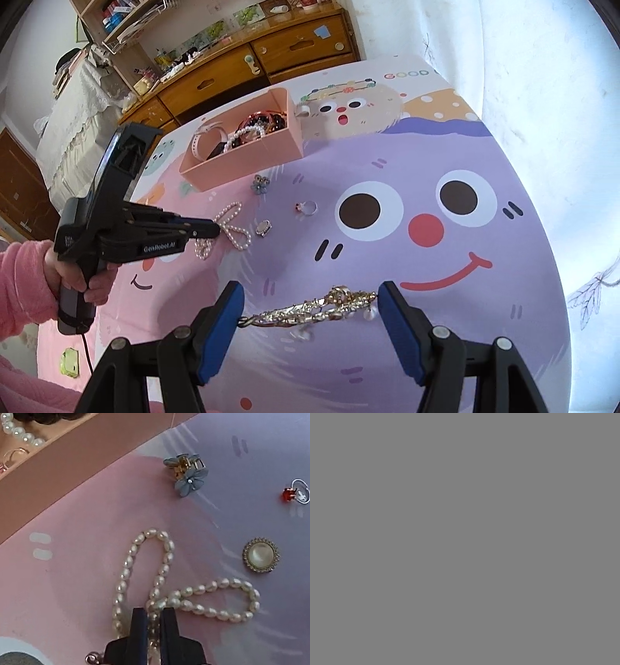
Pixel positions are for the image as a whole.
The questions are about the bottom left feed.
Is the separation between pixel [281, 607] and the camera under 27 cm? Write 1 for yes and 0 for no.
1
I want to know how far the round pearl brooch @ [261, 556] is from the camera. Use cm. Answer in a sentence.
The round pearl brooch @ [261, 556] appears at a camera distance of 14.5 cm.
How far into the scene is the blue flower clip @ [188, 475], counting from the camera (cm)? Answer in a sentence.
The blue flower clip @ [188, 475] has a depth from the camera of 14.2 cm.
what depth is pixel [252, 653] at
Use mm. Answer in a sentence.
The depth of pixel [252, 653] is 132 mm.
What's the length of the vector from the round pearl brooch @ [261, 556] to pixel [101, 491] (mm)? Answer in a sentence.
The vector from the round pearl brooch @ [261, 556] to pixel [101, 491] has a length of 93 mm.
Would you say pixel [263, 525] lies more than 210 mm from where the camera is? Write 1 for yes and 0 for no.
0
